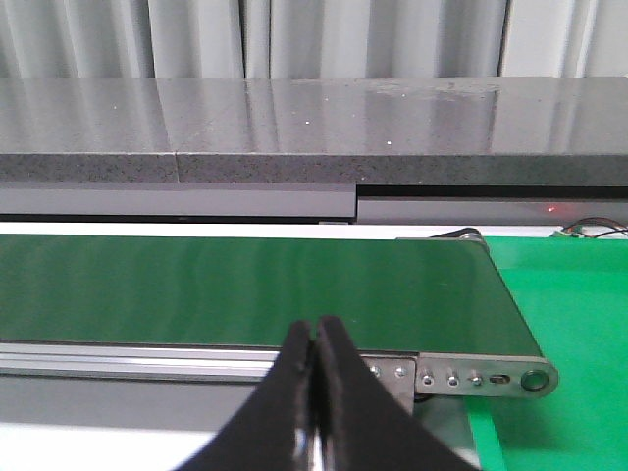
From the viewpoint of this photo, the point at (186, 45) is 47 inches away.
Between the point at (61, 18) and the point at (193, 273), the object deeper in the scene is the point at (61, 18).
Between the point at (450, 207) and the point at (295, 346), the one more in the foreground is the point at (295, 346).
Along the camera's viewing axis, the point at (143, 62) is 47 inches out.
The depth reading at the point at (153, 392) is 14 inches.
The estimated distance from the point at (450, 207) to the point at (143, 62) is 35 inches.
